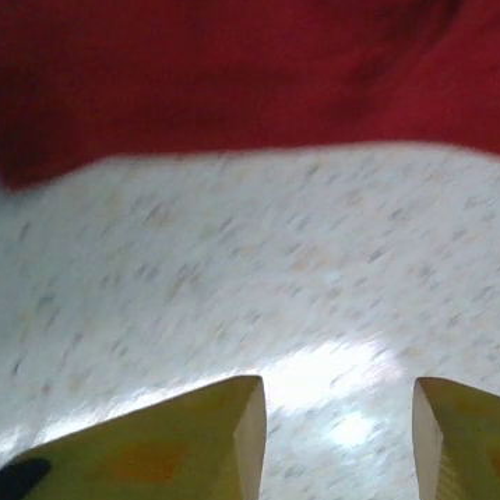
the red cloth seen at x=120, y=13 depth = 151 millimetres
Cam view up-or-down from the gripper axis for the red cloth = Up
